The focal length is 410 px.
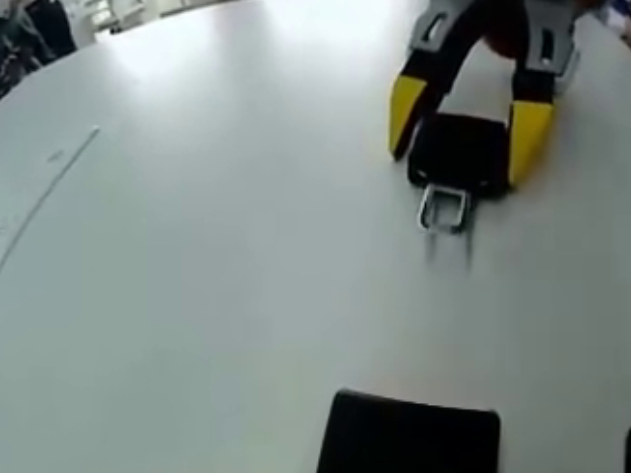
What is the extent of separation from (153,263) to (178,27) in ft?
1.762

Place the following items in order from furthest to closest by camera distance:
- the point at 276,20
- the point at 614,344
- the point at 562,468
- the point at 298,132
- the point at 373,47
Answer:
1. the point at 276,20
2. the point at 373,47
3. the point at 298,132
4. the point at 614,344
5. the point at 562,468

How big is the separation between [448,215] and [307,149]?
100 millimetres

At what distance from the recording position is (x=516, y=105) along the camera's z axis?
0.190m

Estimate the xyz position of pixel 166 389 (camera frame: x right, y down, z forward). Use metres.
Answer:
(-0.065, 0.060, 0.156)

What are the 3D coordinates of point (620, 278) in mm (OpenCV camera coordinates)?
(143, 14, 154)

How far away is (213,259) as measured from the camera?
0.200 metres

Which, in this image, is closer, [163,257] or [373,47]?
[163,257]

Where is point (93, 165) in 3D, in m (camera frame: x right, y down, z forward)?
(-0.185, -0.066, 0.303)

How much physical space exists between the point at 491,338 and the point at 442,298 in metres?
0.027

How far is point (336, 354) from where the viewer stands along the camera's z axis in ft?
0.504

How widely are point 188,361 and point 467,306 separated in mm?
121

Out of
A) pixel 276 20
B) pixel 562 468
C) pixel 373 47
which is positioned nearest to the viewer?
pixel 562 468

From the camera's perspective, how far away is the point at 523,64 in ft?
0.635

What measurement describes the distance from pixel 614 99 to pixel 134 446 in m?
0.411

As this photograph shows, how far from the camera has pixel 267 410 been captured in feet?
0.467

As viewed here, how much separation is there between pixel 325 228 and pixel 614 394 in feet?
0.496

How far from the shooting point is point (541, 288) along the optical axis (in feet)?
0.519

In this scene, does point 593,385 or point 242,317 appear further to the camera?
point 242,317

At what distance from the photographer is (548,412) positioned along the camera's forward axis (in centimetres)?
12.1

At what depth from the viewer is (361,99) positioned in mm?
289

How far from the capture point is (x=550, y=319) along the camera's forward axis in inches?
5.78

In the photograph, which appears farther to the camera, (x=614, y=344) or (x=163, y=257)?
(x=163, y=257)
